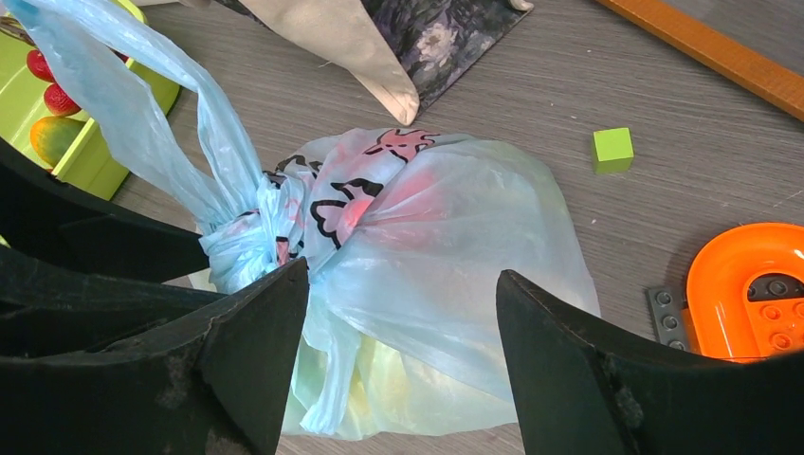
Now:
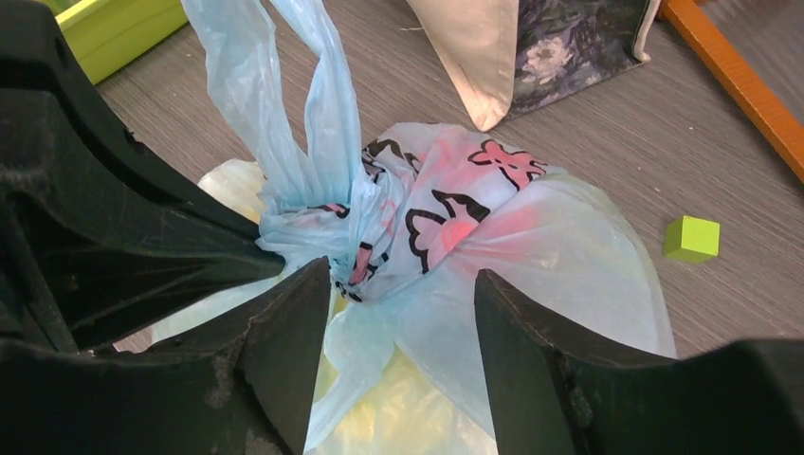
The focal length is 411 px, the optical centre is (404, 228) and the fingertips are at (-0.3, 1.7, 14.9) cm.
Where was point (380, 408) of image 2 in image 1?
[364, 376]
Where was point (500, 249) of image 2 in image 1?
[401, 214]
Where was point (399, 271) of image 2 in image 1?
[316, 252]
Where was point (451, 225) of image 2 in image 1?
[352, 205]
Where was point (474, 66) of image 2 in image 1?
[375, 75]
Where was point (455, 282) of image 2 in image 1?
[367, 250]
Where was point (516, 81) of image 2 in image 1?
[419, 73]
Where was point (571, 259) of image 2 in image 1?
[463, 205]
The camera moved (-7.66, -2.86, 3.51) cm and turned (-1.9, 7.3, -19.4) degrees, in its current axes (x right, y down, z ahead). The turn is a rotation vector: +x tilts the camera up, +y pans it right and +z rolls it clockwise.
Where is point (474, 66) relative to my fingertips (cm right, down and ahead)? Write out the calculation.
Match in image 1: (375, 75)
Lens distortion: small
With the camera's turn undone = (375, 75) rotated by (1.9, -7.3, 19.4) degrees = (378, 48)
Parallax in x = 378 − 474 = -96 px
Pixels from centre = 378 − 404 = -26 px
Depth = (focal length × move right − pixels from centre × move ahead) / parallax = (411 × (-7.66) − (-26) × 3.51) / (-96) = (-3148.26 − (-91.26)) / (-96) = -3057 / (-96) = 31.8 cm
Right of the camera = (x − centre x) × depth / focal length = (474 − 404) × 31.8 / 411 = 5.4 cm
Down from the camera = (y − centre y) × depth / focal length = (66 − 228) × 31.8 / 411 = -12.5 cm
Offset = (right, down, depth) − fingertips = (5.4, -12.5, 31.8) − (-0.3, 1.7, 14.9) = (5.7, -14.2, 16.9) cm
Between the fingers? no
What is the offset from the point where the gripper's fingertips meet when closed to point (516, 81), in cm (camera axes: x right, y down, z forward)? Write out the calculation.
Match in image 1: (419, 73)
Lens distortion: small
With the camera's turn undone = (419, 73) rotated by (1.9, -7.3, 19.4) degrees = (421, 63)
Parallax in x = 421 − 516 = -95 px
Pixels from centre = 421 − 404 = 17 px
Depth = (focal length × move right − pixels from centre × move ahead) / parallax = (411 × (-7.66) − 17 × 3.51) / (-95) = (-3148.26 − 59.67) / (-95) = -3207.93 / (-95) = 33.8 cm
Right of the camera = (x − centre x) × depth / focal length = (516 − 404) × 33.8 / 411 = 9.2 cm
Down from the camera = (y − centre y) × depth / focal length = (81 − 228) × 33.8 / 411 = -12.1 cm
Offset = (right, down, depth) − fingertips = (9.2, -12.1, 33.8) − (-0.3, 1.7, 14.9) = (9.5, -13.8, 18.9) cm
Between the fingers? no
